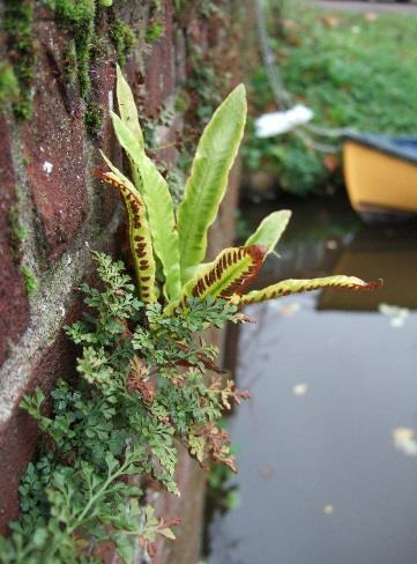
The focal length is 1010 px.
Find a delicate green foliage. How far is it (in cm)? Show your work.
Location: (210, 179)
Edges: (183, 281), (240, 84)
Apparent span = √((240 − 183)² + (281 − 84)²) = 205 px
True span ≈ 7.0 cm
Depth = focal length × true span ÷ apparent span = 1010 × 7.0 ÷ 205 = 34.5 cm
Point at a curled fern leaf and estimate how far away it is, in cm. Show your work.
Location: (305, 287)
Edges: (233, 296), (380, 280)
Apparent span = √((380 − 233)² + (296 − 280)²) = 148 px
True span ≈ 4.9 cm
Depth = focal length × true span ÷ apparent span = 1010 × 4.9 ÷ 148 = 33.4 cm
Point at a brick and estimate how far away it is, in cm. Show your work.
Location: (54, 146)
Edges: (45, 16), (59, 254)
Apparent span = √((59 − 45)² + (254 − 16)²) = 238 px
True span ≈ 6.5 cm
Depth = focal length × true span ÷ apparent span = 1010 × 6.5 ÷ 238 = 27.6 cm
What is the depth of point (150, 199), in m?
0.322
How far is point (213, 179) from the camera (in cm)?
34.5
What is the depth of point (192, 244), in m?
0.355
